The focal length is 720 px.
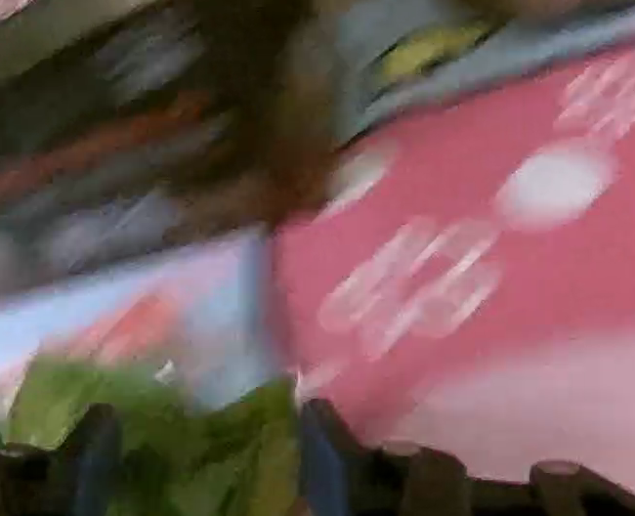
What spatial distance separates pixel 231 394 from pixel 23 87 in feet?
0.377

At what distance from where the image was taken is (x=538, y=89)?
0.230 meters

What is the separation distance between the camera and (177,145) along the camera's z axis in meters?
0.220

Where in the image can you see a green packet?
(185, 500)

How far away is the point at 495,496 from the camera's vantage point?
87mm

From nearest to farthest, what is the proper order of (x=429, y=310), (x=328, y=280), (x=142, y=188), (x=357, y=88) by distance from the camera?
(x=429, y=310), (x=328, y=280), (x=142, y=188), (x=357, y=88)

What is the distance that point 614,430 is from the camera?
5.35 inches

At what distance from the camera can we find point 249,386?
0.618 ft

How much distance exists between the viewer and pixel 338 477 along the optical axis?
3.78 inches

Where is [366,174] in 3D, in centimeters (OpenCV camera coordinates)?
(1.6, -2.7, 23.6)

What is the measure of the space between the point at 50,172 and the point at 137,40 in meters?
0.061

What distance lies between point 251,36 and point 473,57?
0.309ft

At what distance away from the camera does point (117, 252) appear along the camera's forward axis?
0.251 meters

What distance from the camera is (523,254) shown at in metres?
0.182

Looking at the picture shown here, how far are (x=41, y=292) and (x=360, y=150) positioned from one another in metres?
0.133

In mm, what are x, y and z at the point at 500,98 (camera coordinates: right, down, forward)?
(62, -53, 236)

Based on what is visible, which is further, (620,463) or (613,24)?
(613,24)

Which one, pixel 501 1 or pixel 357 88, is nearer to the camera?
pixel 501 1
